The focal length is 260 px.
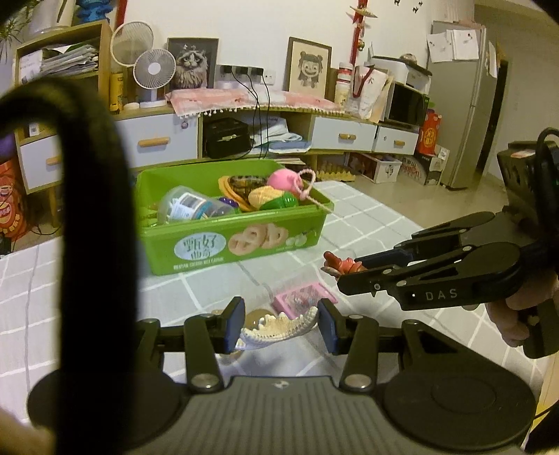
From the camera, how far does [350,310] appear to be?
0.272m

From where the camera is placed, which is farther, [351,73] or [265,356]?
[351,73]

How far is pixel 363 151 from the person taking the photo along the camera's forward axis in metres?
1.416

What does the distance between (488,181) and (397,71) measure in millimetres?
2776

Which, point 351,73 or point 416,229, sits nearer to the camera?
point 416,229

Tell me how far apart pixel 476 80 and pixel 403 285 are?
2.197 metres

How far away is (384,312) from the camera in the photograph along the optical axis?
0.273m

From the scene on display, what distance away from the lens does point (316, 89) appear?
4.340ft

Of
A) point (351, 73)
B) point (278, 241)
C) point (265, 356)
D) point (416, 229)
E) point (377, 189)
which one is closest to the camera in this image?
point (265, 356)

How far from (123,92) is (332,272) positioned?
46.36 inches

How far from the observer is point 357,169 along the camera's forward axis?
5.564ft

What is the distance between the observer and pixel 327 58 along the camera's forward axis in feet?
4.073

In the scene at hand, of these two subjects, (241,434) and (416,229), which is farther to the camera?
(416,229)

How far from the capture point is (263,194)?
1.093 ft

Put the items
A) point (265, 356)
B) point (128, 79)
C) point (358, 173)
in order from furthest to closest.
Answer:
point (358, 173)
point (128, 79)
point (265, 356)

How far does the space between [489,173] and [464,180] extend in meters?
1.824

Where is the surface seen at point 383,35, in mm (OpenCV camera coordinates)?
(717, -1441, 1268)

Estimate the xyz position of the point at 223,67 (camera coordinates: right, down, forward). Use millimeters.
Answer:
(-274, -847, 1027)

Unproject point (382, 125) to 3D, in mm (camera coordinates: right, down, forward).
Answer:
(610, -701, 1359)

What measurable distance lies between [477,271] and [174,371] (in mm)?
235

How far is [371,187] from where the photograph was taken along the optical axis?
1.515 m

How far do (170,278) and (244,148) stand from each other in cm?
87.1

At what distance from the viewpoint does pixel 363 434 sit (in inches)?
1.58
